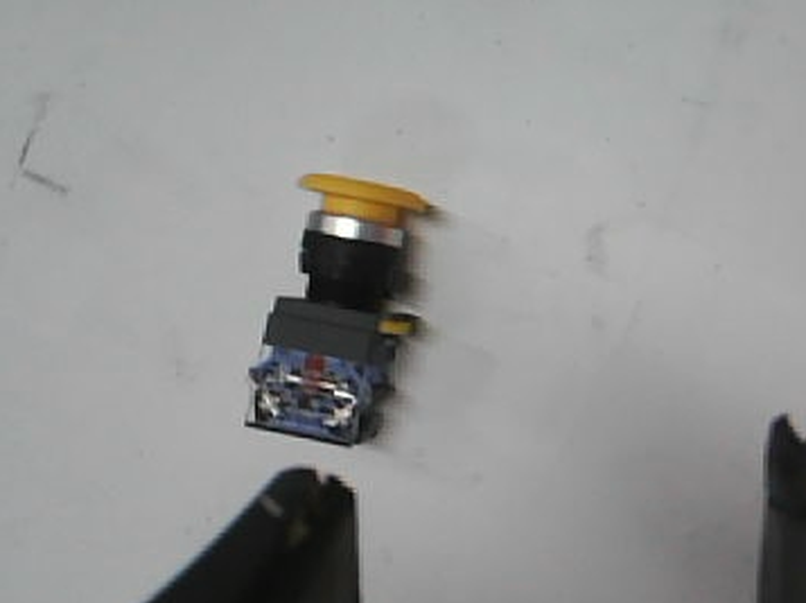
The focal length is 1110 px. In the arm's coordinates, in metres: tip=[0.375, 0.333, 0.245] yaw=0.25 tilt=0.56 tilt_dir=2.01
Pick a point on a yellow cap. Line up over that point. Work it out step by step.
Yellow cap: pixel (373, 202)
Where the gripper would land: (640, 481)
Offset right in the picture ≈ -0.071 m
Offset up in the picture ≈ 0.081 m
Picture right, in the arm's axes = (cos(yaw), sin(yaw)) = (cos(0.25), sin(0.25)) = (0.969, 0.247)
Picture up, in the arm's axes = (-sin(yaw), cos(yaw)) = (-0.247, 0.969)
Move = offset right · picture right + offset up · picture up = -0.071 · (0.969, 0.247) + 0.081 · (-0.247, 0.969) = (-0.089, 0.061) m
Target = tip + move = (0.375, 0.333) + (-0.089, 0.061) = (0.286, 0.394) m
Distance to move = √((-0.089)² + 0.061²) = 0.108 m
Lined up already (within 0.02 m)? 0.108 ≥ 0.02, so no
